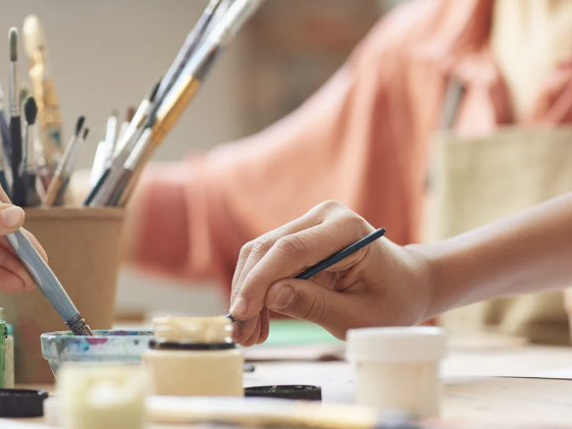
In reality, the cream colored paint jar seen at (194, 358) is 61 mm wide.
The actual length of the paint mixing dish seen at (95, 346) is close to 70 mm.
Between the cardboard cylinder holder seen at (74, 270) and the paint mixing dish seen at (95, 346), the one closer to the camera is the paint mixing dish.
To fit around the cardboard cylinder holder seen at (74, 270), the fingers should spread 95 mm.
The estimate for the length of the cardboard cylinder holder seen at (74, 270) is 146 mm.
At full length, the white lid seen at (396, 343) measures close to 57 mm.
